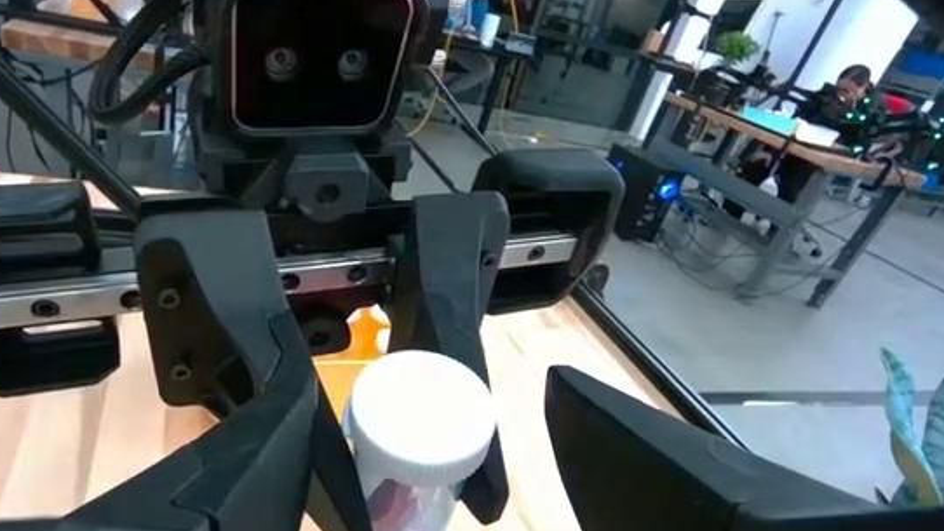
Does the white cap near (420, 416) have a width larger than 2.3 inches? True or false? false
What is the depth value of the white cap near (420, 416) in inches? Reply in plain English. I'd say 3.8 inches.
